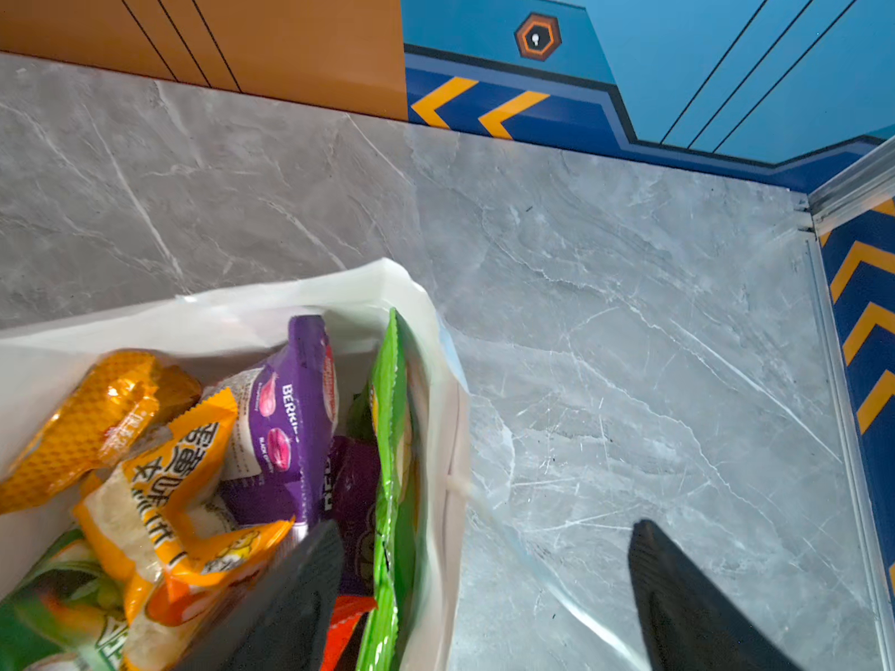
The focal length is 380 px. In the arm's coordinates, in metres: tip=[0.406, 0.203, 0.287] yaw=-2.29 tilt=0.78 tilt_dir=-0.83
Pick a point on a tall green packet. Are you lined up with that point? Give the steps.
Tall green packet: pixel (59, 625)
Going straight down, the gripper lands at: (471, 521)
Offset right in the image ~ -0.135 m
Offset up in the image ~ -0.031 m
Image right, in the arm's axes = (cos(yaw), sin(yaw)) = (cos(-2.29), sin(-2.29)) = (-0.659, -0.752)
Image up, in the arm's axes = (-sin(yaw), cos(yaw)) = (0.752, -0.659)
Move = offset right * image right + offset up * image up = -0.135 * (-0.659, -0.752) + (-0.031) * (0.752, -0.659) = (0.066, 0.122) m
Target = tip + move = (0.406, 0.203) + (0.066, 0.122) = (0.472, 0.325) m
Distance to move = sqrt(0.066**2 + 0.122**2) = 0.139 m
Lined up (within 0.02 m)? 0.139 >= 0.02, so no
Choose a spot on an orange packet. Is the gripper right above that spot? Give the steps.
Orange packet: pixel (130, 395)
Going straight down, the gripper lands at: (471, 521)
Offset right in the image ~ -0.142 m
Offset up in the image ~ 0.043 m
Image right, in the arm's axes = (cos(yaw), sin(yaw)) = (cos(-2.29), sin(-2.29)) = (-0.659, -0.752)
Image up, in the arm's axes = (-sin(yaw), cos(yaw)) = (0.752, -0.659)
Move = offset right * image right + offset up * image up = -0.142 * (-0.659, -0.752) + 0.043 * (0.752, -0.659) = (0.126, 0.078) m
Target = tip + move = (0.406, 0.203) + (0.126, 0.078) = (0.532, 0.281) m
Distance to move = sqrt(0.126**2 + 0.078**2) = 0.148 m
Lined up (within 0.02 m)? 0.148 >= 0.02, so no
